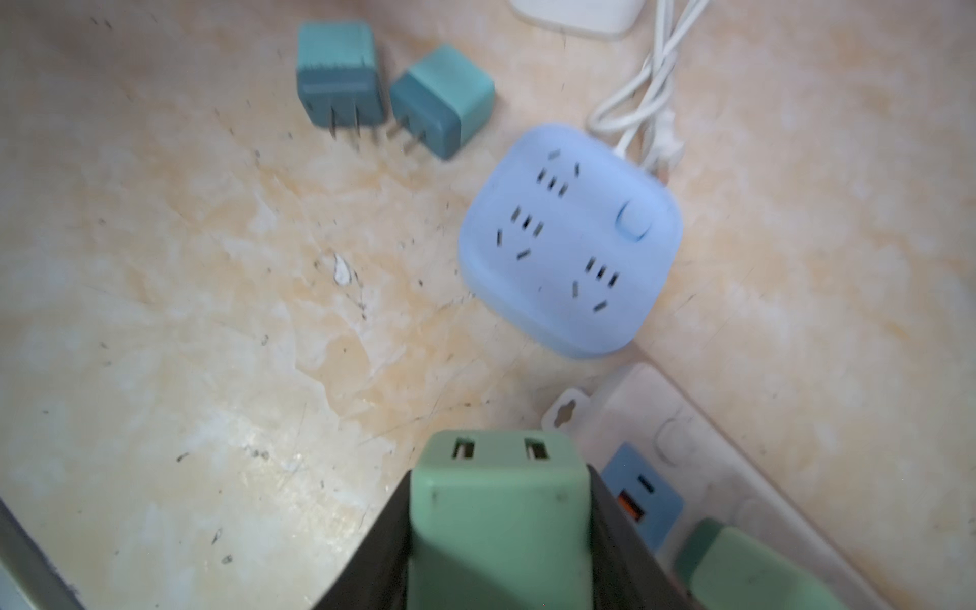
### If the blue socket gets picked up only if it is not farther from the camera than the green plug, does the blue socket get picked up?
no

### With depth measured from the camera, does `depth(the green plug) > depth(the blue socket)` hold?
no

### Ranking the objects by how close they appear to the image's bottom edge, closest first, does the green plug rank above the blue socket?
yes

